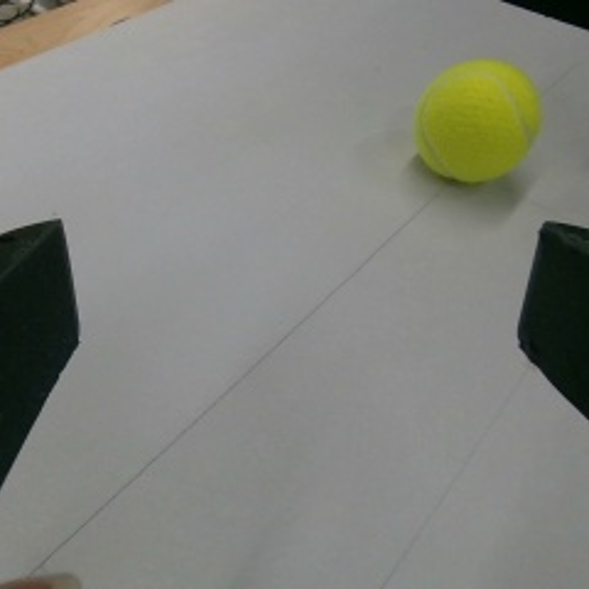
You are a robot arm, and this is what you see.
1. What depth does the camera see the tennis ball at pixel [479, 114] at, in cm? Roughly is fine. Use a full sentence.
From where the picture was taken, the tennis ball at pixel [479, 114] is about 28 cm away.
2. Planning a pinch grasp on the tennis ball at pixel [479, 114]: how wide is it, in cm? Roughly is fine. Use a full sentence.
Side to side, the width of the tennis ball at pixel [479, 114] is about 7 cm.
